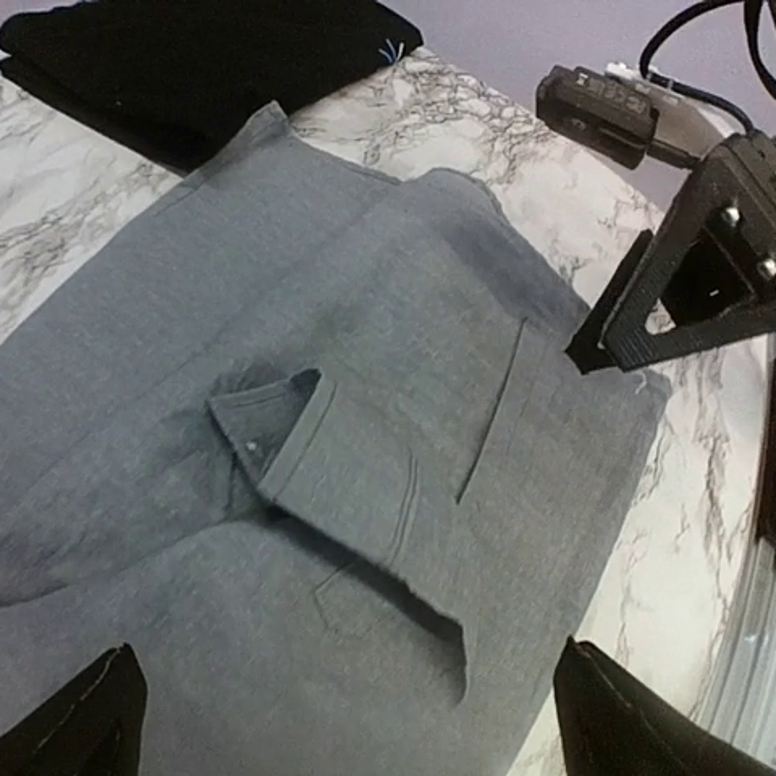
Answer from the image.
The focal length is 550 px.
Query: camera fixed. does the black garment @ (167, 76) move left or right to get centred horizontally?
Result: Right.
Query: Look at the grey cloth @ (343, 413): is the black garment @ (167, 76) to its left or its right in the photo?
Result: Left.
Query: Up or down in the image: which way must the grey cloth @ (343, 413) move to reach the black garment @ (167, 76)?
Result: Up.
